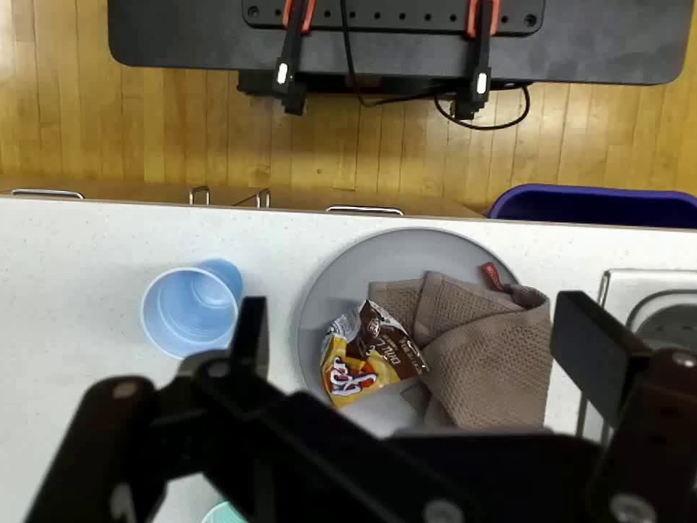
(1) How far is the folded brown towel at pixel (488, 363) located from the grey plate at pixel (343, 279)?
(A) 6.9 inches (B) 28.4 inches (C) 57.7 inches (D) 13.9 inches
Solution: A
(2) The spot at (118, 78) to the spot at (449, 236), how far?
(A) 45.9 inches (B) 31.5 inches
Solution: A
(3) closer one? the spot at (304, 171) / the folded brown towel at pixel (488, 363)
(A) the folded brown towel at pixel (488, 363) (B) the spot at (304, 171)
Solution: A
